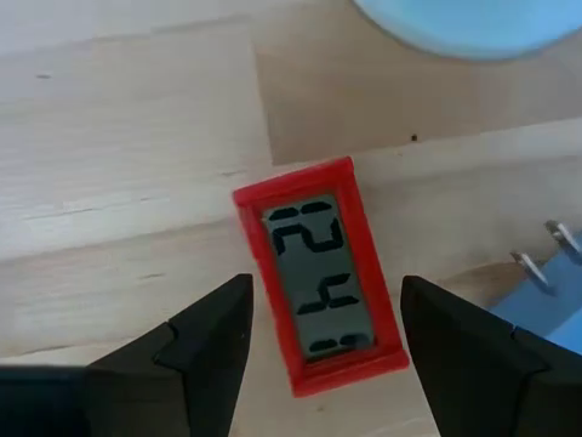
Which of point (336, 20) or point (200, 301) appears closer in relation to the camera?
point (200, 301)

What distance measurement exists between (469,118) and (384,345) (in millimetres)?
76

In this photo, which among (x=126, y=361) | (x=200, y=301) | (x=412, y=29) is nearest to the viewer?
(x=126, y=361)

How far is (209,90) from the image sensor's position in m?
0.12

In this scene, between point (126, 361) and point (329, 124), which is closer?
point (126, 361)

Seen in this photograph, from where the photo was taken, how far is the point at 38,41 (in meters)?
0.12

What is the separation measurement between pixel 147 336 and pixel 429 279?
92 mm

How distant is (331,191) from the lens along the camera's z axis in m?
0.11

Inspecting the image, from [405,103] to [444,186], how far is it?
0.03 metres

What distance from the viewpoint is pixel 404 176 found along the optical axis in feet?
0.41

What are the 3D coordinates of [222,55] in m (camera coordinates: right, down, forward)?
(-0.022, -0.051, 0.124)

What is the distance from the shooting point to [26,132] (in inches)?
4.89

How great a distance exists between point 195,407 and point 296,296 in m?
0.05

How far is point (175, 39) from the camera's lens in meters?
0.12

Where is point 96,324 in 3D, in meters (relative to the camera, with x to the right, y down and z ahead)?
(-0.064, 0.035, 0.127)

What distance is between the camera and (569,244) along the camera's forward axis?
4.79 inches

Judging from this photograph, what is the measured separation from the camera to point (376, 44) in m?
0.12
